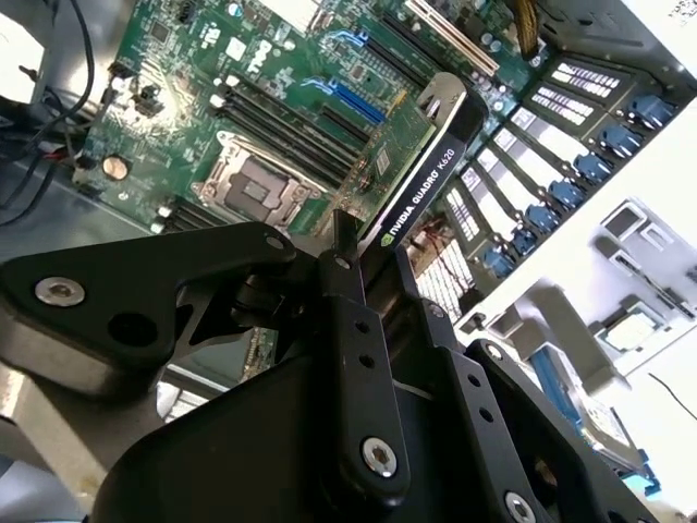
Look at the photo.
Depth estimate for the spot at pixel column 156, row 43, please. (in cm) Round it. 33
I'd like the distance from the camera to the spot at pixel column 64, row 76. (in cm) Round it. 35
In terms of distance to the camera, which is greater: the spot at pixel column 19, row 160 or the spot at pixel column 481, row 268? spot at pixel column 19, row 160
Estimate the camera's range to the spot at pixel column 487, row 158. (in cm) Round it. 36
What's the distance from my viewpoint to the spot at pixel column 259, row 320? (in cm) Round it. 11
